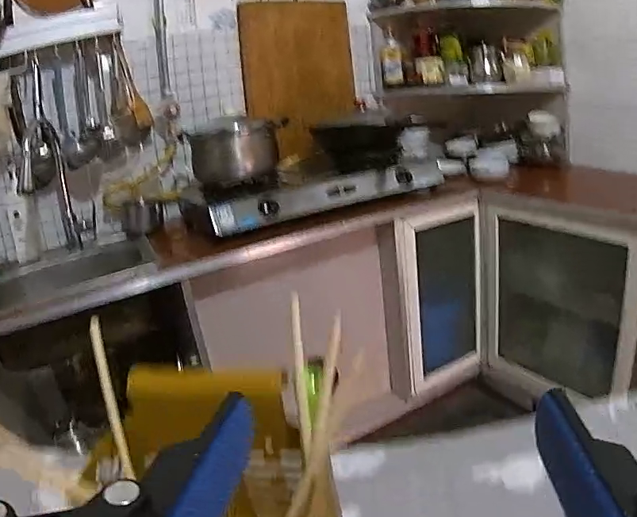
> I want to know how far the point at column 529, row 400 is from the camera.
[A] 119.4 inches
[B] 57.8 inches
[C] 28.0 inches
[B] 57.8 inches
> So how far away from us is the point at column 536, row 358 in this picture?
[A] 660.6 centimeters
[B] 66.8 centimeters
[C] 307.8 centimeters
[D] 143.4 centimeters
[D] 143.4 centimeters
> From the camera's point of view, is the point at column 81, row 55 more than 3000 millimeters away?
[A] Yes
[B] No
[B] No
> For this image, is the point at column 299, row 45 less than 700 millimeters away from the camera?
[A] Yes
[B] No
[B] No
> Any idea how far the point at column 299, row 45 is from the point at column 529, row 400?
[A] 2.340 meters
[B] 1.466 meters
[B] 1.466 meters
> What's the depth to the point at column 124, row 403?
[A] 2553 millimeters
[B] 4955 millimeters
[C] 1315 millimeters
[C] 1315 millimeters
